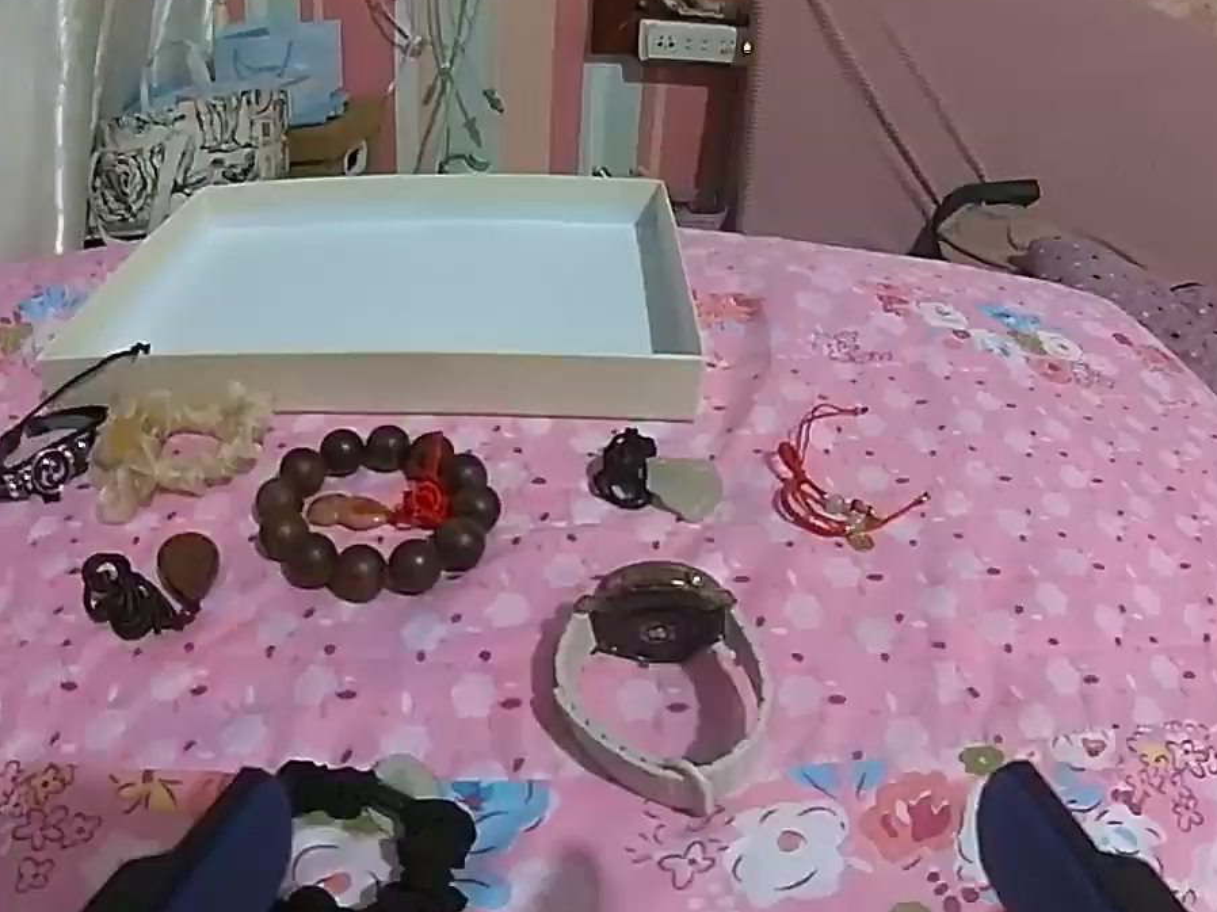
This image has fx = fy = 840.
<question>How wide does the hand have to open to take the watch?</question>
<answer>7.0 centimeters</answer>
<question>So how far away from us is the black scrunchie at (435, 835) in this picture?</question>
<answer>20.0 centimeters</answer>
